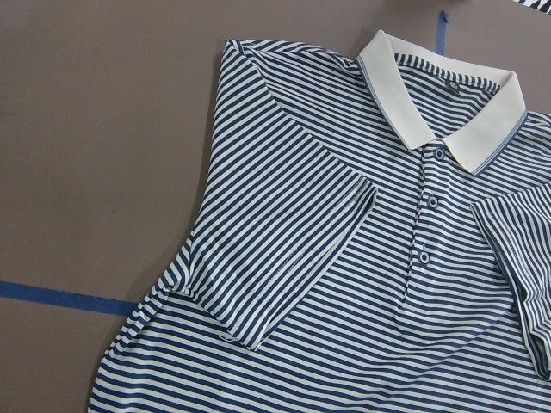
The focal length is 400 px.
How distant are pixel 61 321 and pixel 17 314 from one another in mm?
27

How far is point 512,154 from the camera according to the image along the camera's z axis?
15.91 inches

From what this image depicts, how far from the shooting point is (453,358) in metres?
0.325

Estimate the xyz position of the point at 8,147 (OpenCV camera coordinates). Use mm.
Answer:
(-191, -44, 285)

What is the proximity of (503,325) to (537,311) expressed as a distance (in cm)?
3.7

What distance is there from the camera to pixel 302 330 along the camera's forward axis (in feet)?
0.987

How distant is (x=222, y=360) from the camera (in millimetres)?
282

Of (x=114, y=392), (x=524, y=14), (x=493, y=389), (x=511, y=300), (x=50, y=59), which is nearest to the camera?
(x=114, y=392)

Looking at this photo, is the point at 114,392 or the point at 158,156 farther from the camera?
the point at 158,156

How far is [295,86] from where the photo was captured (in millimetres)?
358

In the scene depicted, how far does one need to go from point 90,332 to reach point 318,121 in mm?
244

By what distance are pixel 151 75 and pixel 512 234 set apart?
0.352 metres

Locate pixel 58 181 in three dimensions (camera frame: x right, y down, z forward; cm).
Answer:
(-15.6, -1.9, 28.8)

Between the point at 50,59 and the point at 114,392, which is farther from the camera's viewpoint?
the point at 50,59

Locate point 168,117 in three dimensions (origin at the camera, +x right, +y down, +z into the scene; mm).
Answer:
(-86, -73, 321)

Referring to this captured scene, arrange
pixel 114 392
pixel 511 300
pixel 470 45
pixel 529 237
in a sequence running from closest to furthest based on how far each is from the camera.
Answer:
1. pixel 114 392
2. pixel 511 300
3. pixel 529 237
4. pixel 470 45

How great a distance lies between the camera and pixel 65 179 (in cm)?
28.9

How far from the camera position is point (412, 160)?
370mm

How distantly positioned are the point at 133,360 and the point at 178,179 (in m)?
0.133

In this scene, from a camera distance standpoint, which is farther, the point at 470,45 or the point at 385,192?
the point at 470,45

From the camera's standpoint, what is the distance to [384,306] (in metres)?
0.323

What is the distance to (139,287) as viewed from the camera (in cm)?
28.7

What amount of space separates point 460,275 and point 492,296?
34 mm
